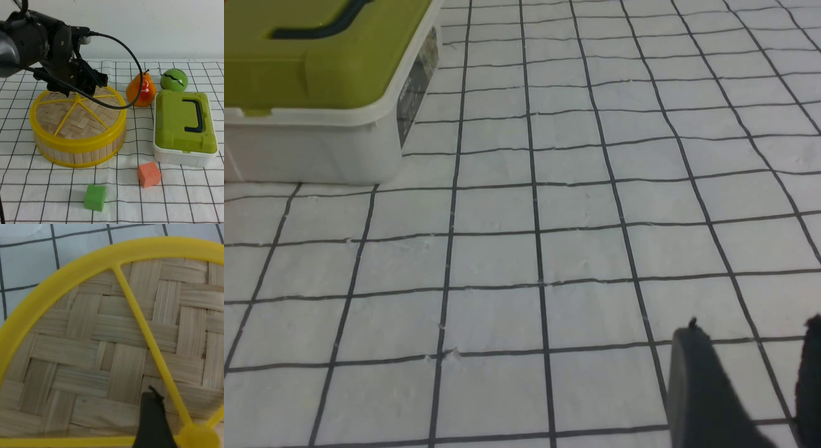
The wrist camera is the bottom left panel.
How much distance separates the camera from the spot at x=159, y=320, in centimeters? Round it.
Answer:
~15 centimeters
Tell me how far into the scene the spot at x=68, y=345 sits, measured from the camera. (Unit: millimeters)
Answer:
~145 millimeters
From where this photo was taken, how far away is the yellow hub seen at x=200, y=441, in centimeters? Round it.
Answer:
~13 centimeters
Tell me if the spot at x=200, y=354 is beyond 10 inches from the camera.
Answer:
no
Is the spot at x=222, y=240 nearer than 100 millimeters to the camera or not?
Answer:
no
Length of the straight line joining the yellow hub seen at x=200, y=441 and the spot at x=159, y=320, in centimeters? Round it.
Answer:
~6 centimeters
